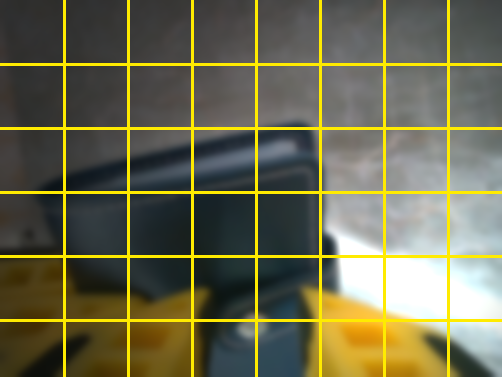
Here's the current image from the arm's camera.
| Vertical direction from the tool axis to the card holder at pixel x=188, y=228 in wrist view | up |
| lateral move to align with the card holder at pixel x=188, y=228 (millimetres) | left: 18 |
